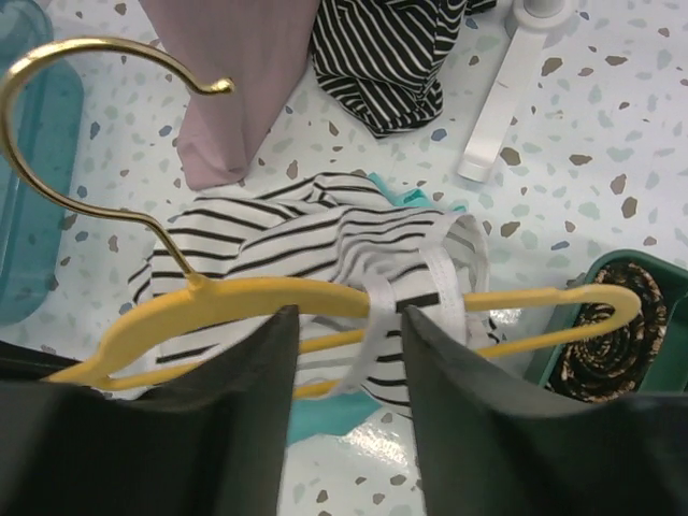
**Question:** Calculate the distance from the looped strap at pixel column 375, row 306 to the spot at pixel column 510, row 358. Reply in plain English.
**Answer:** Straight-line distance, the looped strap at pixel column 375, row 306 to the spot at pixel column 510, row 358: 237 mm.

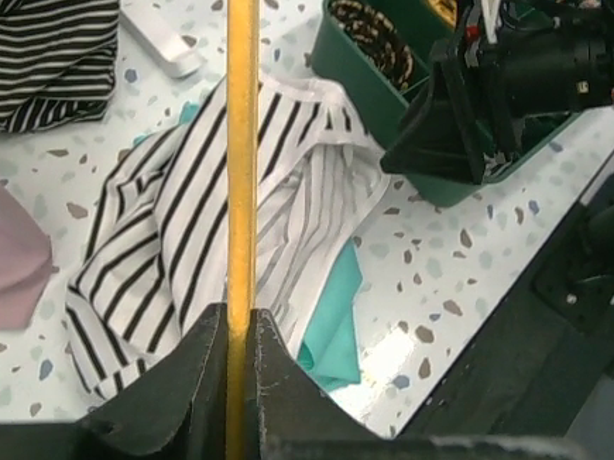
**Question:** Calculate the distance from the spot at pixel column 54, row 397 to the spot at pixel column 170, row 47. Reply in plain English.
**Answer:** Straight-line distance, the spot at pixel column 54, row 397 to the spot at pixel column 170, row 47: 331 mm.

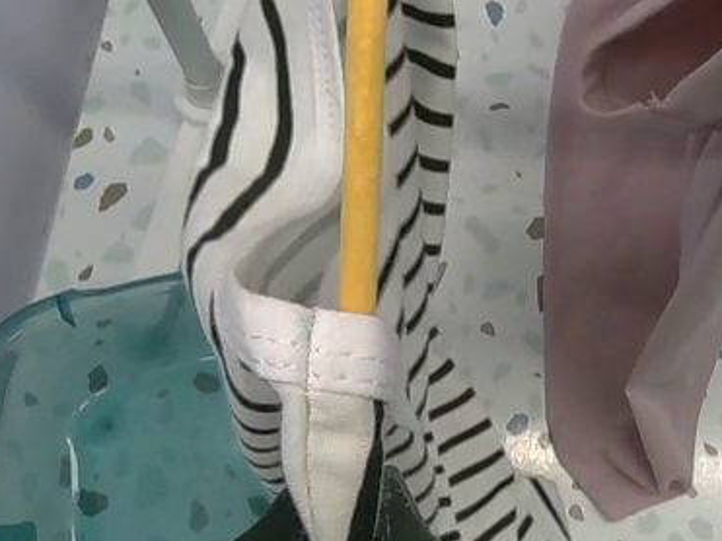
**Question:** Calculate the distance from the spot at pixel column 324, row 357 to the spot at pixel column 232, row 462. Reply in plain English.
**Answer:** Straight-line distance, the spot at pixel column 324, row 357 to the spot at pixel column 232, row 462: 408 mm.

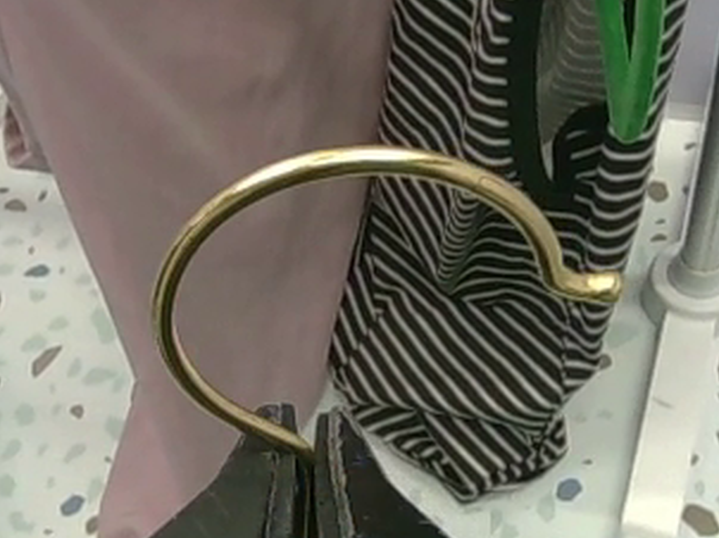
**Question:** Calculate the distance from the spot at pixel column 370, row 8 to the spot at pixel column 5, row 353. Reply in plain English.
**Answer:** Straight-line distance, the spot at pixel column 370, row 8 to the spot at pixel column 5, row 353: 340 mm.

